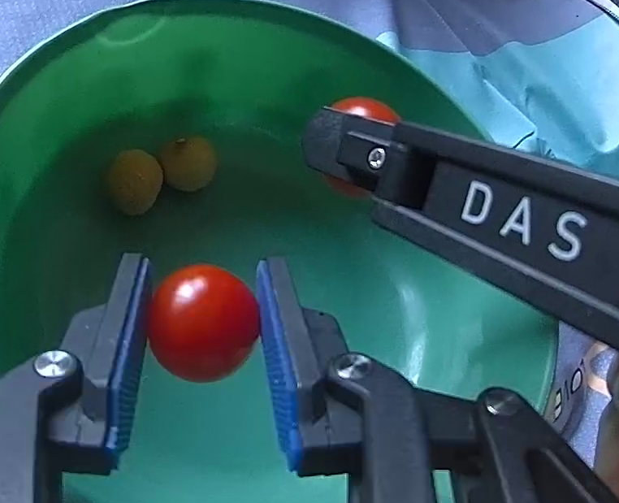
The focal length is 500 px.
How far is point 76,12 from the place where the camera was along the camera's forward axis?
23.5 cm

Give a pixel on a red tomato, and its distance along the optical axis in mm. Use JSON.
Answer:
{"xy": [205, 320], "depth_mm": 109}

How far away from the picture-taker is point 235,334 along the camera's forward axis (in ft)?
0.369

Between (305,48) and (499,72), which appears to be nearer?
(305,48)

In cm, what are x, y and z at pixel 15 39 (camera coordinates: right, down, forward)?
(-15.2, -10.7, 21.0)

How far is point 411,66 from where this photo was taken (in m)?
0.200

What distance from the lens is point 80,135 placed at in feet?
0.580

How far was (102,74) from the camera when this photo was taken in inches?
6.57

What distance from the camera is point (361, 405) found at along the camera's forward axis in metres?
0.078

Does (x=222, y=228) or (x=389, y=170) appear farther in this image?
(x=222, y=228)

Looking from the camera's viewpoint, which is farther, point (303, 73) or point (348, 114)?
point (303, 73)

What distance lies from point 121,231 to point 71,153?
0.038m

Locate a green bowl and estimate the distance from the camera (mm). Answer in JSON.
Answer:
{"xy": [14, 184], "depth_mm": 148}

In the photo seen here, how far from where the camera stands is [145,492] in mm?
154

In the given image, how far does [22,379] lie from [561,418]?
12.07 inches

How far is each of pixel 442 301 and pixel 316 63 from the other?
11.8 cm

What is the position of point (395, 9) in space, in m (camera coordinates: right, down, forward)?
(0.079, -0.197, 0.381)

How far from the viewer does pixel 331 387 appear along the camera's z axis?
0.273ft

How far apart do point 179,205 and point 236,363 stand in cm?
11.0
